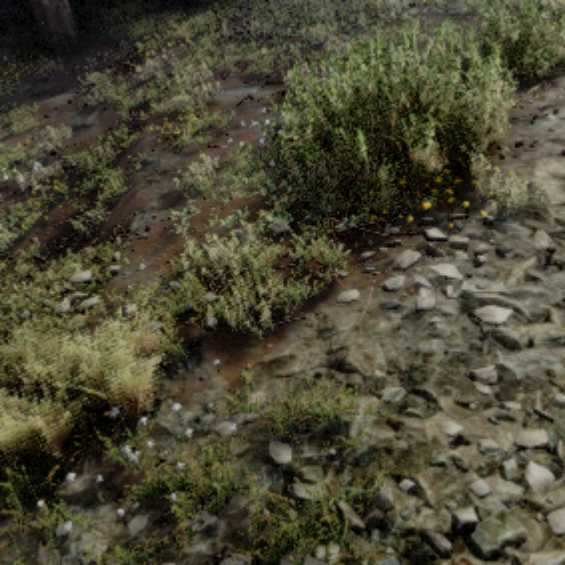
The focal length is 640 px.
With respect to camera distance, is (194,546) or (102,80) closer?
(194,546)

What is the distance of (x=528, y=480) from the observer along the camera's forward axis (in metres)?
2.43

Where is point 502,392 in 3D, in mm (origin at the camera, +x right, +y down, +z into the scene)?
(985, 483, 2820)

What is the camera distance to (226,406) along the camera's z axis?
3049 millimetres

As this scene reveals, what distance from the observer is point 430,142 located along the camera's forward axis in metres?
4.13

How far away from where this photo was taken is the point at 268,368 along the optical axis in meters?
3.27

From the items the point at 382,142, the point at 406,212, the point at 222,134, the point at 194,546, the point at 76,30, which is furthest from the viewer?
the point at 76,30

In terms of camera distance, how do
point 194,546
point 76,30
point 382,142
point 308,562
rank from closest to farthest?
point 308,562 → point 194,546 → point 382,142 → point 76,30

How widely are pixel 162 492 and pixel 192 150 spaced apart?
3.79 m

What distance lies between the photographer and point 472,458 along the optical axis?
2584 millimetres

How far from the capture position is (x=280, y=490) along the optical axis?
2664mm

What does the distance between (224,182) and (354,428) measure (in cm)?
283

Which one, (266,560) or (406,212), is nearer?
(266,560)

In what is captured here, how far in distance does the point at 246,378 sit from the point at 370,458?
28.2 inches

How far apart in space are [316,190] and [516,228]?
1478mm

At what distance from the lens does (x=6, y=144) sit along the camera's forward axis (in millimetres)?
8121

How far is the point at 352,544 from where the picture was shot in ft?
7.89

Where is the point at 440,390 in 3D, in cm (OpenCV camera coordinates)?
(73, 49, 291)

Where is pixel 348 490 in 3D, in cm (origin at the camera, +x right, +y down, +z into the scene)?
(27, 82, 256)

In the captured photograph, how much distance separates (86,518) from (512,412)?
5.93 feet

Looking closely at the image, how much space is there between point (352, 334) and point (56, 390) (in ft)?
5.06

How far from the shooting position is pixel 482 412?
276 cm

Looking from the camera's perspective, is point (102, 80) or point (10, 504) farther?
point (102, 80)
